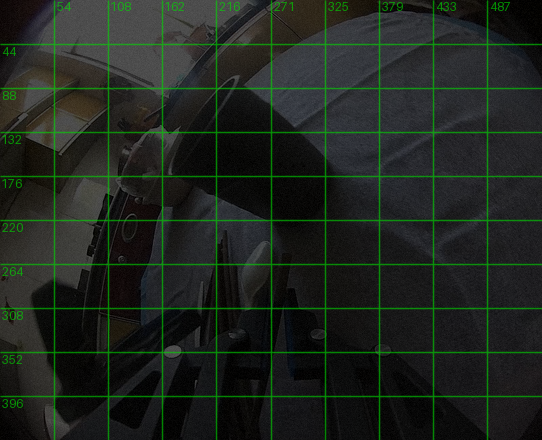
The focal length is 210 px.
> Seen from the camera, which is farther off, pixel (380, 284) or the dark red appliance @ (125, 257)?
the dark red appliance @ (125, 257)
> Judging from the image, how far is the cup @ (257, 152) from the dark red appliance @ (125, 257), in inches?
around 23.4 in
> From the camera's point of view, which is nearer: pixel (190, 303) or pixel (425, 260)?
pixel (425, 260)
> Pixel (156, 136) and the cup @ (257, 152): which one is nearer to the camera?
the cup @ (257, 152)
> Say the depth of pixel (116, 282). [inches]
around 17.5 in
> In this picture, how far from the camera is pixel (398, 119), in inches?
around 4.8 in
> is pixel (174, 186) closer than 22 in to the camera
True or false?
true
